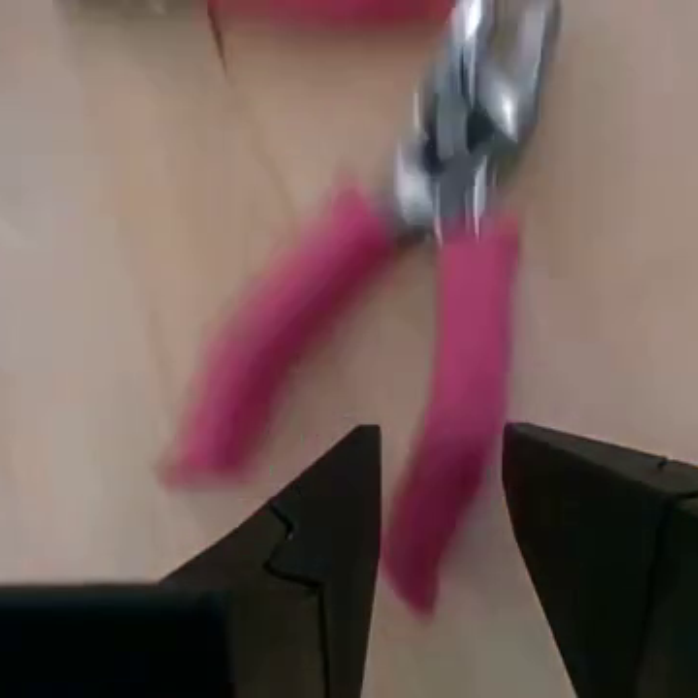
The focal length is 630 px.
* **Wrist-cam up/down from the gripper axis toward the pliers:** Up
* **hand lateral shift for the pliers:** Right by 0.4 inches
* **fingertip plane to the pliers:** 2.4 inches
